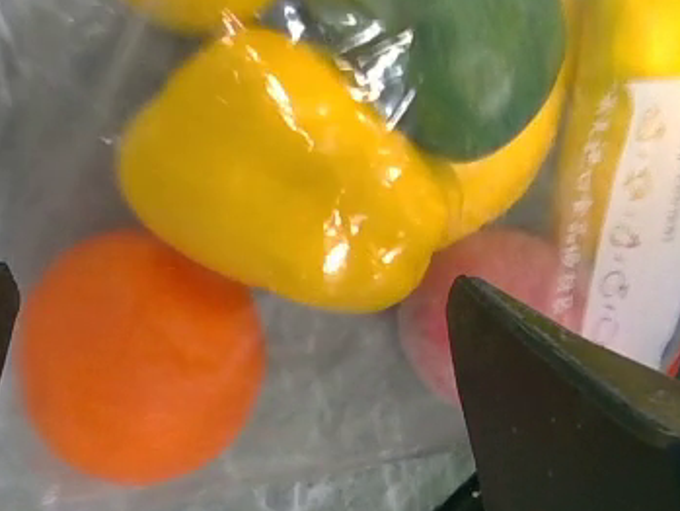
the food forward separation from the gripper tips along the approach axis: 2 in
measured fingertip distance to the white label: 6 in
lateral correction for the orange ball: left by 1 in
